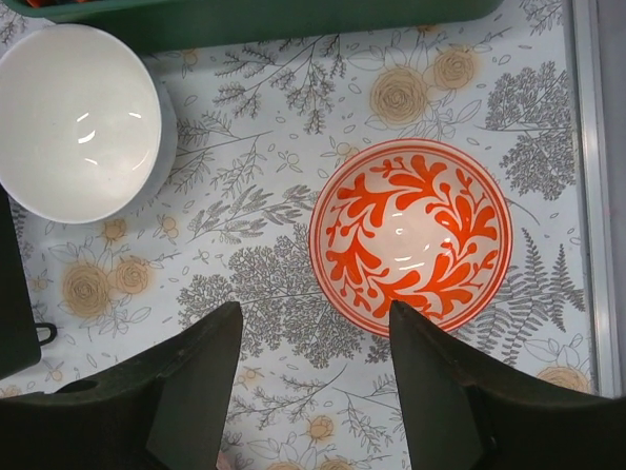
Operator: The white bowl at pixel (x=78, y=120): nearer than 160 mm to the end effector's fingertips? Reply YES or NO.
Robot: NO.
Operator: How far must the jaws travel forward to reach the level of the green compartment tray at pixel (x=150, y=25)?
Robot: 184 mm in the pointing direction.
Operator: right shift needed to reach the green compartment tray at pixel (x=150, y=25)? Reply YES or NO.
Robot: NO.
